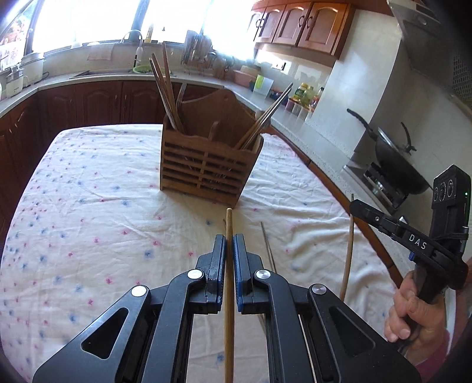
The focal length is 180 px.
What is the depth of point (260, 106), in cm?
86.7
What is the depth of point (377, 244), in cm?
35.7
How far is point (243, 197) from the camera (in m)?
0.36
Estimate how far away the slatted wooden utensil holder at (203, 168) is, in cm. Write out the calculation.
Real size: about 14.3 cm
Edges: (161, 153), (250, 172)
Apparent size = sqrt((250 - 161)^2 + (172 - 153)^2) = 91 px
Distance from the camera = focal length * real size / apparent size = 180 * 14.3 / 91 = 28.3 cm
